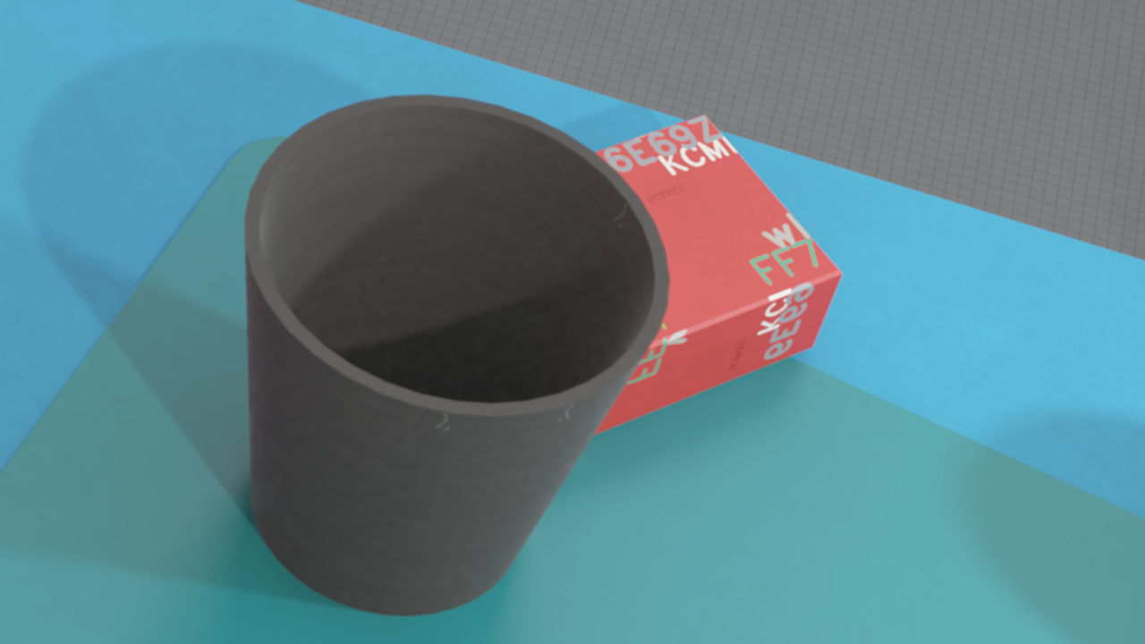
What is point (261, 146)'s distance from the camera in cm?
73.8

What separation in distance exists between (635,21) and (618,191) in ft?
4.345

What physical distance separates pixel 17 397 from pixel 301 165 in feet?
0.292

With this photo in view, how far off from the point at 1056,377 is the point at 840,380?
0.176 feet

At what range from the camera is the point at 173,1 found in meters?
0.765

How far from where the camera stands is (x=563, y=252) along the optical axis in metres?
0.656

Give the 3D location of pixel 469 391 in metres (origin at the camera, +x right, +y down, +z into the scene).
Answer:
(-0.022, 0.015, 0.686)

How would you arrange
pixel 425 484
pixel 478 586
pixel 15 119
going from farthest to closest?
pixel 15 119 > pixel 478 586 > pixel 425 484

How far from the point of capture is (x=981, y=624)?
2.265ft

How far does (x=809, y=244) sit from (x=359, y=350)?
10.6 cm

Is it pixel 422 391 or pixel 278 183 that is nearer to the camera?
pixel 278 183

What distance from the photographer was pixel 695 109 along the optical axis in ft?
6.281

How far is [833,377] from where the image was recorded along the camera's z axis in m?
0.729

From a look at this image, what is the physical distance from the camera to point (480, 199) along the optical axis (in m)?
0.659

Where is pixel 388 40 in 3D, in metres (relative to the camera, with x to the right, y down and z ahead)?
(-0.044, -0.067, 0.772)

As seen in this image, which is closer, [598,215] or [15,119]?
[598,215]

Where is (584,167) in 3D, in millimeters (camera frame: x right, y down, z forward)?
(2, -31, 644)

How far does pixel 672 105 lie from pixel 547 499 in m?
1.282

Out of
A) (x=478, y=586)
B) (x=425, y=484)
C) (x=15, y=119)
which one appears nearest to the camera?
(x=425, y=484)

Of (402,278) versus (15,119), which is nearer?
(402,278)

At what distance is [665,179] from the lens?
0.721 metres

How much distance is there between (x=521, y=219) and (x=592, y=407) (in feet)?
0.207

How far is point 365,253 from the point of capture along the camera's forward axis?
0.664 metres
